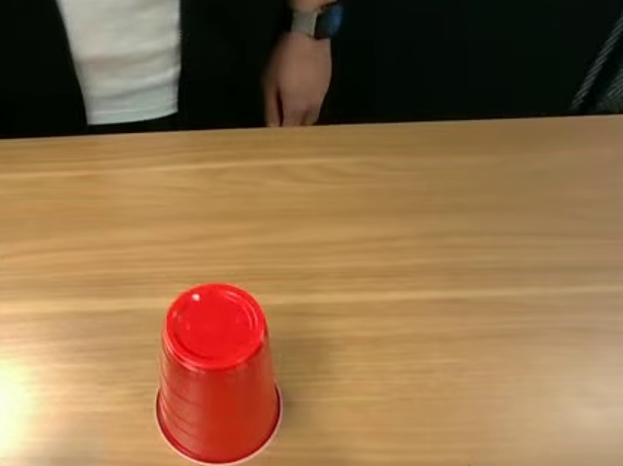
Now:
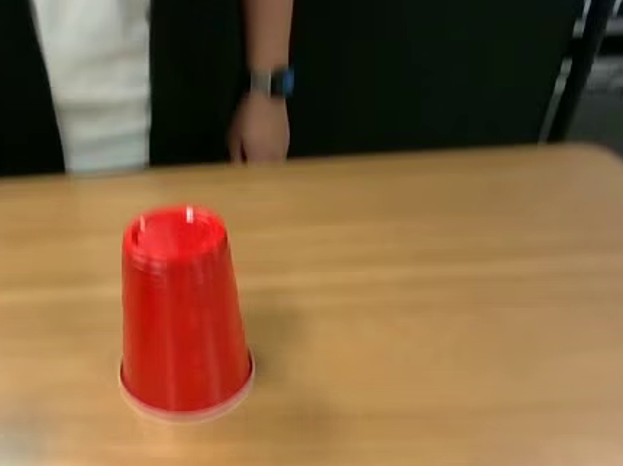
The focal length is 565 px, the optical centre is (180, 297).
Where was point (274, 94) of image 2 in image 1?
[318, 37]
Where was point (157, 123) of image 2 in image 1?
[186, 71]
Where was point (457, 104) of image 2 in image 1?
[522, 10]
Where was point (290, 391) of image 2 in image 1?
[314, 439]
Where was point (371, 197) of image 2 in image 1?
[412, 185]
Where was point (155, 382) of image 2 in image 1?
[190, 439]
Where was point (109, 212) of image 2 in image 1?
[137, 191]
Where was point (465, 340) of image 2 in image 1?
[485, 387]
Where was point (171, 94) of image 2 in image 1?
[203, 42]
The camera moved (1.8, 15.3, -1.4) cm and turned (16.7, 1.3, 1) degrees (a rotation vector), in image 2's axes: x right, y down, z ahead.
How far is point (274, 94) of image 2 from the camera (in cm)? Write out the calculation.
In image 1: (318, 37)
Lens distortion: small
Corrected for the turn = (318, 37) rotated by (-16.7, -1.3, -1) degrees = (291, 216)
Parallax in y = 216 - 94 = 122 px
Pixels from centre = 216 - 297 = -81 px
Depth = (focal length * move down - pixels from centre * move ahead) / parallax = (565 * 15.3 - (-81) * (-1.4)) / 122 = (8644.5 - 113.4) / 122 = 8531.1 / 122 = 69.9 cm
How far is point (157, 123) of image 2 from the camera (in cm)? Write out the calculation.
In image 1: (186, 71)
Lens distortion: small
Corrected for the turn = (186, 71) rotated by (-16.7, -1.3, -1) degrees = (171, 247)
Parallax in y = 247 - 123 = 124 px
Pixels from centre = 247 - 297 = -50 px
Depth = (focal length * move down - pixels from centre * move ahead) / parallax = (565 * 15.3 - (-50) * (-1.4)) / 124 = (8644.5 - 70) / 124 = 8574.5 / 124 = 69.1 cm
